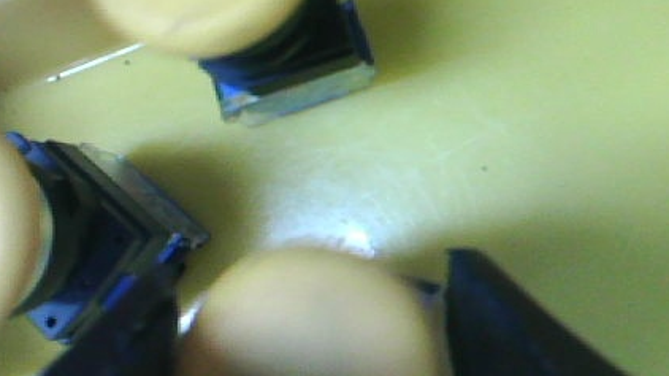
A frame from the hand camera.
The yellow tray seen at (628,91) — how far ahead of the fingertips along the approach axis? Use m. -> Around 0.070 m to go.
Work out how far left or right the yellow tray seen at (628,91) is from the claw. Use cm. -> Approximately 6.9 cm right.
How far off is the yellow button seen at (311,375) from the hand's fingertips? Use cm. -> Estimated at 2.4 cm.
